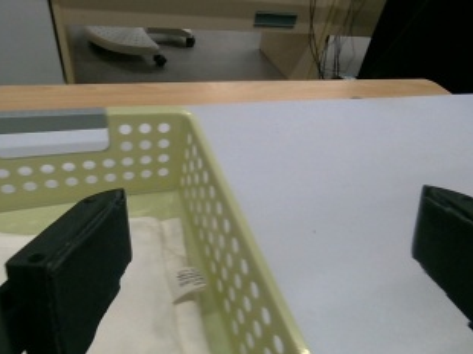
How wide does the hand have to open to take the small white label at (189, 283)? 0.8 in
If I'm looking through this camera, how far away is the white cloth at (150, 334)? 7.6 in
